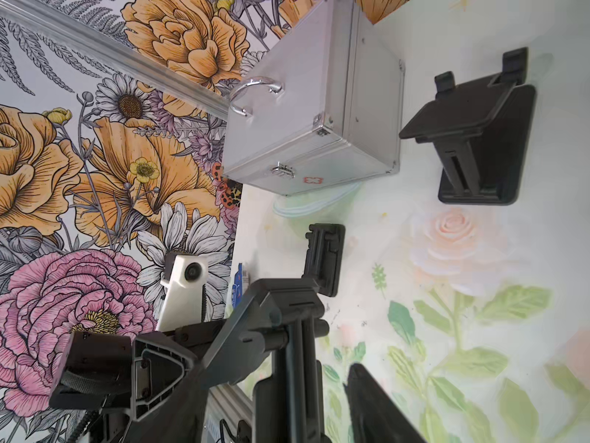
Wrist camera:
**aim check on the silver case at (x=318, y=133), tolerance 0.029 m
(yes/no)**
No

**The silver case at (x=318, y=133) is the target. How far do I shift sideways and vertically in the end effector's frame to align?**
0.043 m to the right, 0.056 m up

